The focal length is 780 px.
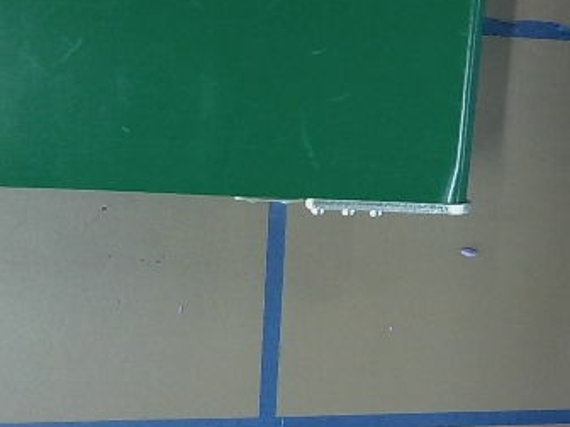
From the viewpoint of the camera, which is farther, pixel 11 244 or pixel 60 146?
pixel 11 244

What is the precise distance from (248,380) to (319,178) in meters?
0.157

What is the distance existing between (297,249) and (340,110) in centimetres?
11.4

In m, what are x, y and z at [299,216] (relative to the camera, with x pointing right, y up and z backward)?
(0.008, -0.001, -0.443)

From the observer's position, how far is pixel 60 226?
0.439 m

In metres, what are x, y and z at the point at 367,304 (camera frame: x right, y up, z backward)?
(0.048, -0.053, -0.458)

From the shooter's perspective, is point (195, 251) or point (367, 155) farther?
point (195, 251)

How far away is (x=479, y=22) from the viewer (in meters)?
0.352

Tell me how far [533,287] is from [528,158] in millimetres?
80

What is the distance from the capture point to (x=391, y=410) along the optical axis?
476 millimetres

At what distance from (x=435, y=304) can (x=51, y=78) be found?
0.245m

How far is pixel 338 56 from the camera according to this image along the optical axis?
13.84 inches

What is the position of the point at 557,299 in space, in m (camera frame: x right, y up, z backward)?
(0.165, -0.053, -0.463)

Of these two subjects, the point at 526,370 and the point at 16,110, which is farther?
the point at 526,370

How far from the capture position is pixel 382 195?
36.6 centimetres

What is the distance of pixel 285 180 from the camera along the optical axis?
36.2 cm

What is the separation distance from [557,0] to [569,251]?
148 millimetres

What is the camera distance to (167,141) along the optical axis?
1.170 feet

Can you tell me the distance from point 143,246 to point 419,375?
0.179 m

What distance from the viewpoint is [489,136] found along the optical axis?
436mm

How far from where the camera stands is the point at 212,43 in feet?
1.143
